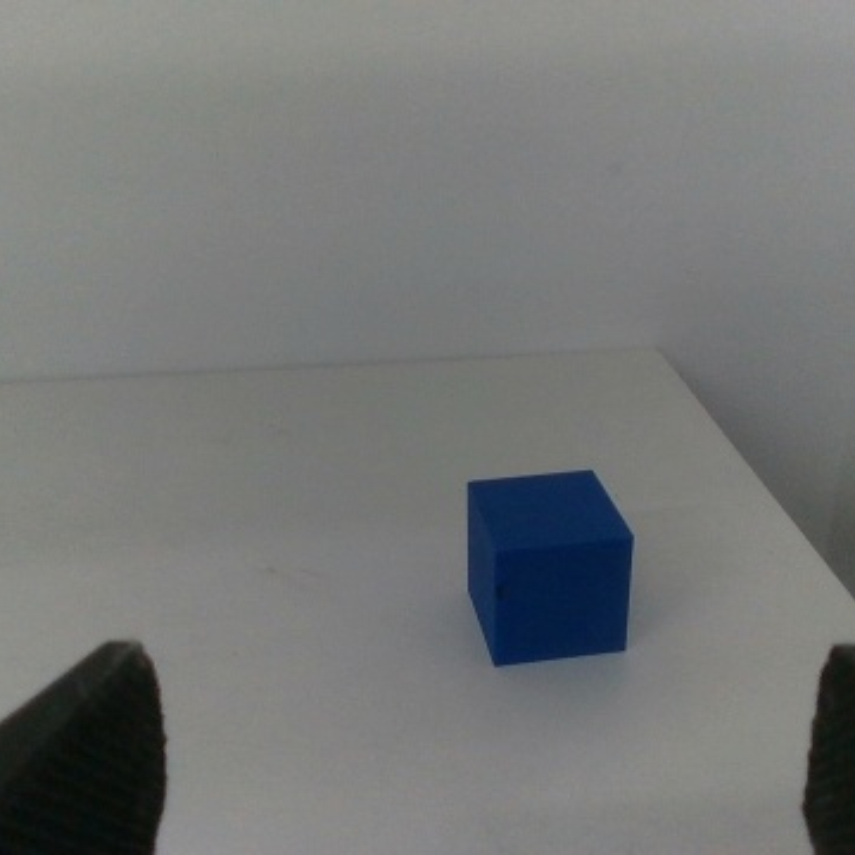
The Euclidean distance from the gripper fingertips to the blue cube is 269 mm.
